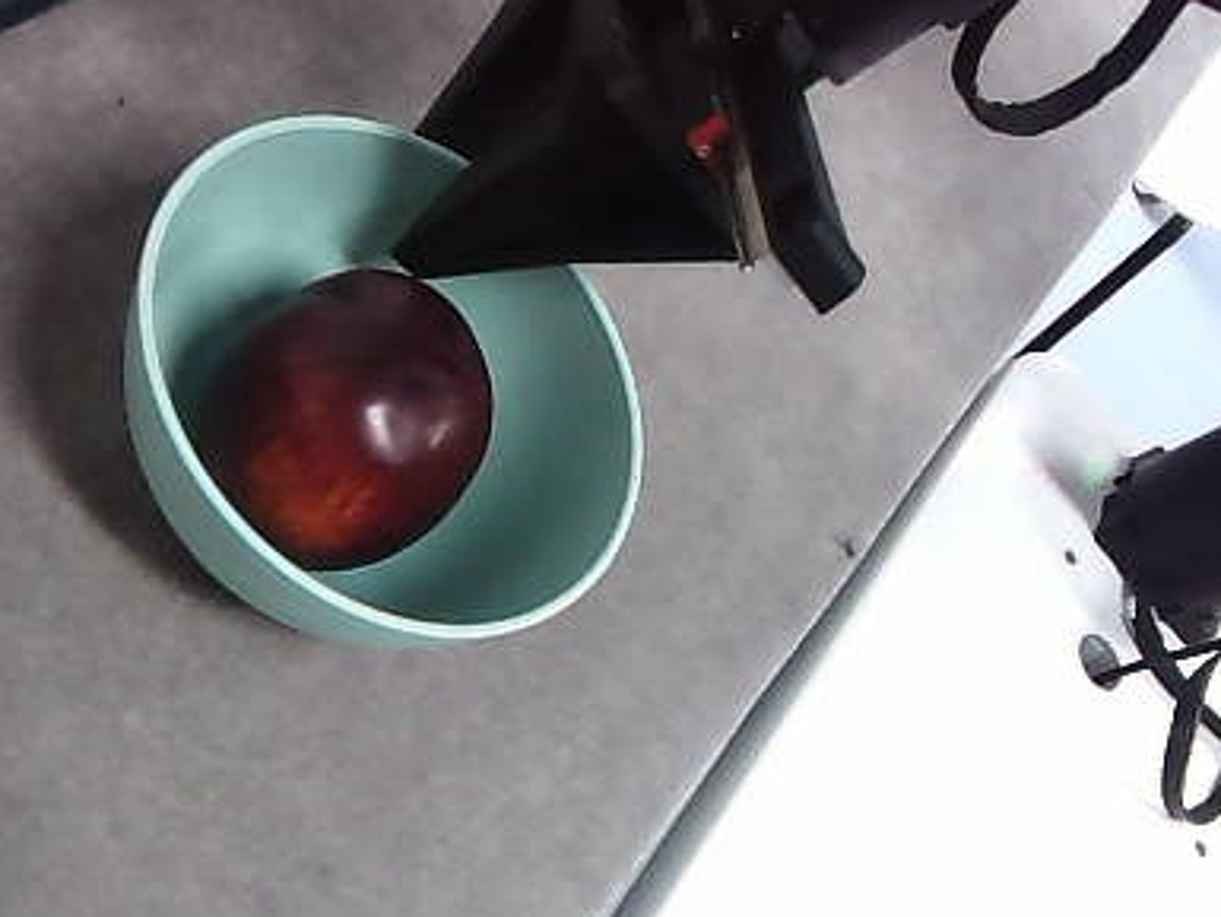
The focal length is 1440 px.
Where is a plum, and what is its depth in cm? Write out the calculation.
Position in the image: (350, 417)
Endpoints: (264, 326), (448, 510)
Apparent span = √((448 − 264)² + (510 − 326)²) = 260 px
Real span ≈ 5.5 cm
Distance from the camera = focal length × real span / apparent span = 1440 × 5.5 / 260 = 30.5 cm
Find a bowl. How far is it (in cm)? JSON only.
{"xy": [537, 515], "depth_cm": 34.1}
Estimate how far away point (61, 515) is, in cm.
31.5
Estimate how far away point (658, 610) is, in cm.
39.4
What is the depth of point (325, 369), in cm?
29.6
